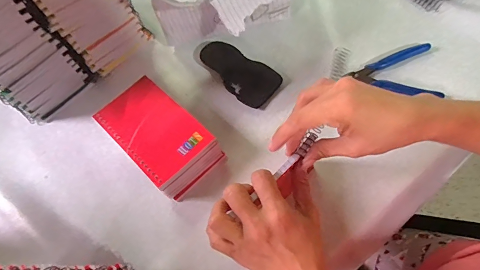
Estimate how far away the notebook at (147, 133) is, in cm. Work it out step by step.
Endpoints: (123, 92), (190, 165)
Actual span ~ 11.6 cm
Span in pixels = sqrt((190 - 123)**2 + (165 - 92)**2) = 99 px
Focal length ~ 330 px
Depth = focal length * actual span / span in pixels = 330 * 11.6 / 99 = 38.7 cm
